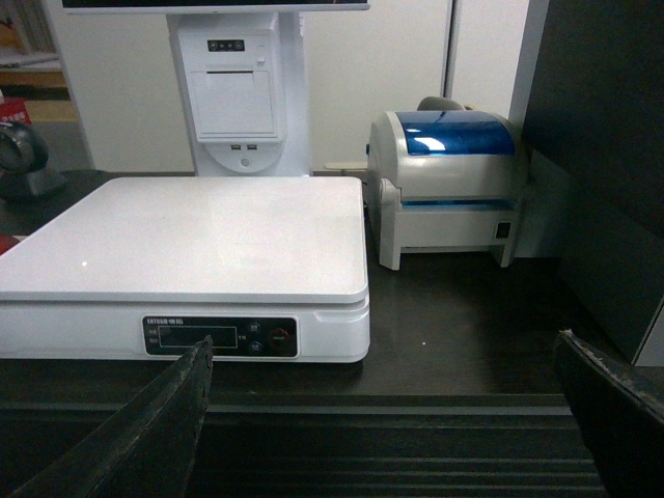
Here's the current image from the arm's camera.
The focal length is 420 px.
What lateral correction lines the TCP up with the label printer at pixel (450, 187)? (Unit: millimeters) right: 115 millimeters
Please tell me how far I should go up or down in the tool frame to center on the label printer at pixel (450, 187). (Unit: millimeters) down: 105 millimeters
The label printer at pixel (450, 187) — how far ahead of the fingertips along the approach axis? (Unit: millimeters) 392 millimeters
